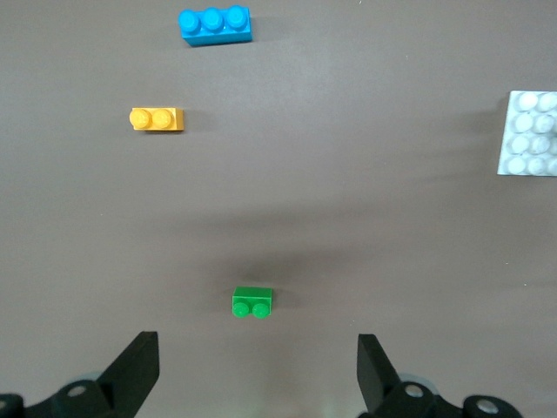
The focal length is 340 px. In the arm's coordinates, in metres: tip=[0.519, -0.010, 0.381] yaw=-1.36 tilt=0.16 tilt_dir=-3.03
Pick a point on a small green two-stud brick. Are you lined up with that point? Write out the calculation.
Small green two-stud brick: pixel (254, 300)
Going straight down, the gripper lands at: (278, 192)
Offset right in the image ~ -0.040 m
Offset up in the image ~ -0.166 m
Image right, in the arm's axes = (cos(yaw), sin(yaw)) = (cos(-1.36), sin(-1.36)) = (0.209, -0.978)
Image up, in the arm's axes = (-sin(yaw), cos(yaw)) = (0.978, 0.209)
Move = offset right * image right + offset up * image up = -0.040 * (0.209, -0.978) + (-0.166) * (0.978, 0.209) = (-0.171, 0.004) m
Target = tip + move = (0.519, -0.010) + (-0.171, 0.004) = (0.348, -0.006) m
Length of the move = sqrt((-0.171)**2 + 0.004**2) = 0.171 m
Lined up (within 0.02 m)? 0.171 >= 0.02, so no
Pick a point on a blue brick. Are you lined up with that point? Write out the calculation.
Blue brick: pixel (211, 26)
Going straight down, the gripper lands at: (278, 192)
Offset right in the image ~ -0.080 m
Offset up in the image ~ 0.231 m
Image right, in the arm's axes = (cos(yaw), sin(yaw)) = (cos(-1.36), sin(-1.36)) = (0.209, -0.978)
Image up, in the arm's axes = (-sin(yaw), cos(yaw)) = (0.978, 0.209)
Move = offset right * image right + offset up * image up = -0.080 * (0.209, -0.978) + 0.231 * (0.978, 0.209) = (0.209, 0.127) m
Target = tip + move = (0.519, -0.010) + (0.209, 0.127) = (0.728, 0.117) m
Length of the move = sqrt(0.209**2 + 0.127**2) = 0.245 m
Lined up (within 0.02 m)? 0.245 >= 0.02, so no
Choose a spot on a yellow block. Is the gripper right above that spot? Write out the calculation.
Yellow block: pixel (144, 117)
Going straight down, the gripper lands at: (278, 192)
Offset right in the image ~ -0.184 m
Offset up in the image ~ 0.117 m
Image right, in the arm's axes = (cos(yaw), sin(yaw)) = (cos(-1.36), sin(-1.36)) = (0.209, -0.978)
Image up, in the arm's axes = (-sin(yaw), cos(yaw)) = (0.978, 0.209)
Move = offset right * image right + offset up * image up = -0.184 * (0.209, -0.978) + 0.117 * (0.978, 0.209) = (0.076, 0.204) m
Target = tip + move = (0.519, -0.010) + (0.076, 0.204) = (0.595, 0.194) m
Length of the move = sqrt(0.076**2 + 0.204**2) = 0.218 m
Lined up (within 0.02 m)? 0.218 >= 0.02, so no
